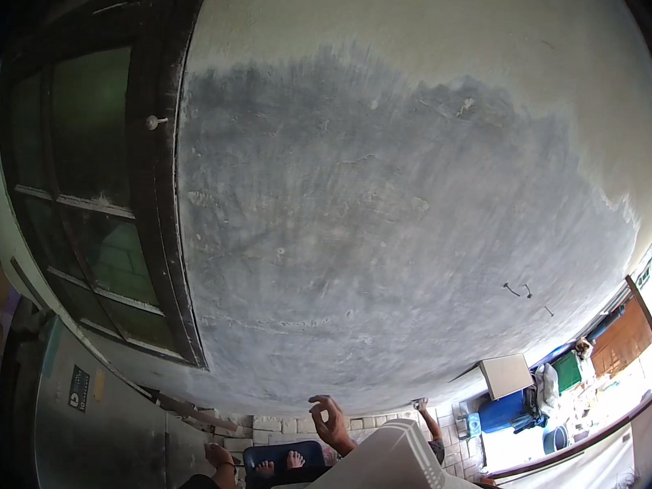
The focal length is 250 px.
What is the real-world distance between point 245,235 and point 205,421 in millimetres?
1647

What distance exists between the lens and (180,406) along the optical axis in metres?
1.240

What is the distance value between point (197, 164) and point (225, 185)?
58mm

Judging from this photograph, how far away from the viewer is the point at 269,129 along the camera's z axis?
309mm

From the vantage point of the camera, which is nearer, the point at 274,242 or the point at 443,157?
the point at 443,157

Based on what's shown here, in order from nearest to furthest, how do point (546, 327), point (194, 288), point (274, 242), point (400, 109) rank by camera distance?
point (400, 109) < point (274, 242) < point (194, 288) < point (546, 327)

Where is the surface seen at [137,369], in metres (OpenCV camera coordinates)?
(-1.113, 0.727, 1.017)

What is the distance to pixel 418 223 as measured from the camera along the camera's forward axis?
0.423m

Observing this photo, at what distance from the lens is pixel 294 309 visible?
0.577m

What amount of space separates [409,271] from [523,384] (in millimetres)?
1336

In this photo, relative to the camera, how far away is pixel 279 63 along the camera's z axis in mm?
250

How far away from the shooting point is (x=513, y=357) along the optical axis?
43.07 inches

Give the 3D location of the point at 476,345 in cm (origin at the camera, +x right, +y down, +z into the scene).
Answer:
(63.4, 42.8, 85.2)

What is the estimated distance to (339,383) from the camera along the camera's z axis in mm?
977

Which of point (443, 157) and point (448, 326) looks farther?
point (448, 326)

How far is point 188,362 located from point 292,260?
767 millimetres

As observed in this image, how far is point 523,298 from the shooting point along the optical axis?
2.064 feet

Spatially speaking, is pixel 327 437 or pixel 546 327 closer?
pixel 327 437

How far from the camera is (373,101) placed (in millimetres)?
289

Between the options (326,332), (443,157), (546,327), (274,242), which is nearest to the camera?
(443,157)

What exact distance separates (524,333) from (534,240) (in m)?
0.742

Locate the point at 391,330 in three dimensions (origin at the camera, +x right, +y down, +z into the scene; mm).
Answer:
(189, 251, 679)

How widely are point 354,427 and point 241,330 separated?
1576mm
